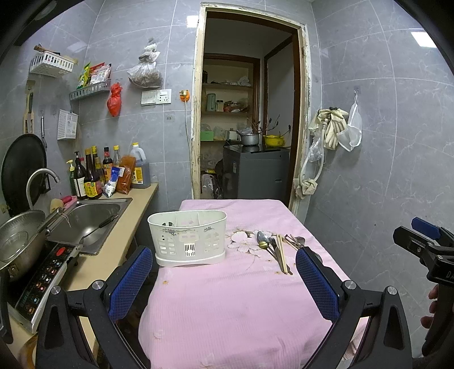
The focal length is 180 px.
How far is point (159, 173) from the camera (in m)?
0.965
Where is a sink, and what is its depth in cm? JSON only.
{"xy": [84, 220], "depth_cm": 67.5}
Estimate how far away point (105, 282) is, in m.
0.064
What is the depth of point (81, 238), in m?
0.594
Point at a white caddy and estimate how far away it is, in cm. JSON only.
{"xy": [187, 238], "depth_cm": 37.8}
